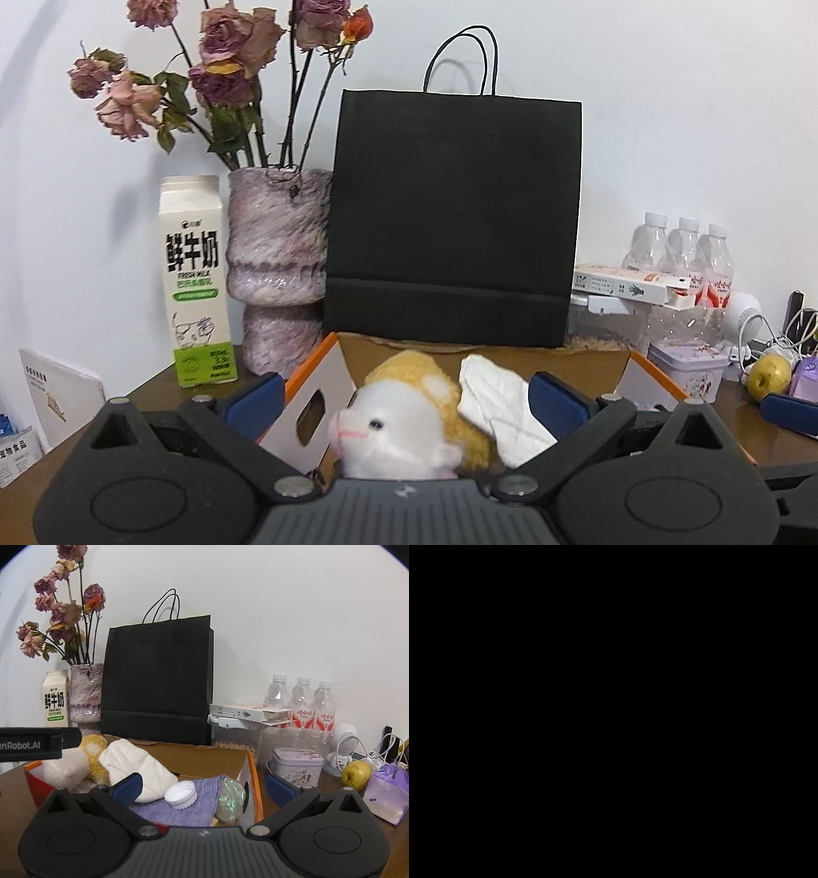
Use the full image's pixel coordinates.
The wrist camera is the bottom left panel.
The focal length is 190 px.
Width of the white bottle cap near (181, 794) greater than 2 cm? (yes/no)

Yes

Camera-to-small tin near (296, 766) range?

The depth is 33.3 cm.

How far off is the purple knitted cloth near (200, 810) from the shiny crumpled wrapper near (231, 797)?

Around 4.7 cm.

